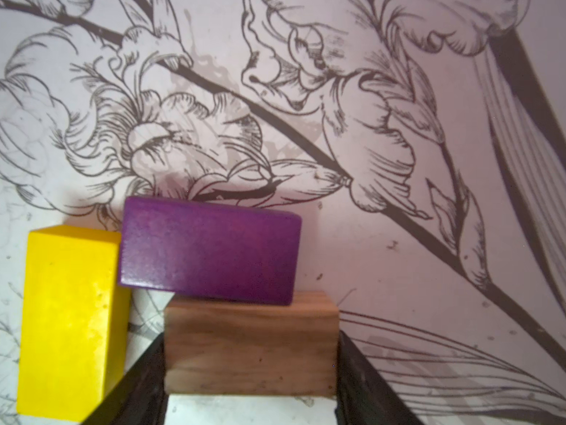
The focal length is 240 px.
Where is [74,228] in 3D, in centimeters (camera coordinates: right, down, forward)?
(-7.8, 0.6, 8.3)

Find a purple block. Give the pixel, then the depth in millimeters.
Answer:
[210,253], 80 millimeters

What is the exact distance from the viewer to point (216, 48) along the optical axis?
8.8cm

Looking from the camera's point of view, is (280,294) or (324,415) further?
(324,415)

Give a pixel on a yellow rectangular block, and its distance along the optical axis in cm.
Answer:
(70, 321), 7.5 cm

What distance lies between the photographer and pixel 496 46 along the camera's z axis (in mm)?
102

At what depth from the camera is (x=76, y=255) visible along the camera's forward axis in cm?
7.3

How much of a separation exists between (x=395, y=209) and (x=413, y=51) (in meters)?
0.055

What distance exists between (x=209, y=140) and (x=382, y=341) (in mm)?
101

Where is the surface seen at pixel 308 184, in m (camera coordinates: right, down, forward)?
(0.009, -0.010, 0.097)

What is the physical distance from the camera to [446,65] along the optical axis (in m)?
0.100

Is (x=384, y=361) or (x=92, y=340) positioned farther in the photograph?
(x=384, y=361)

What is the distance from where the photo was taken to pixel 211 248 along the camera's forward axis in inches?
3.13

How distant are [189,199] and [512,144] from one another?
0.414 ft

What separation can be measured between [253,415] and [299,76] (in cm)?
12.7

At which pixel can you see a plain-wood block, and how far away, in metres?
(251, 344), 0.083 metres

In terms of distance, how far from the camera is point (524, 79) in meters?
0.105

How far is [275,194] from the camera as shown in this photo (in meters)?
0.095

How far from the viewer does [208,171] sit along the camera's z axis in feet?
0.299
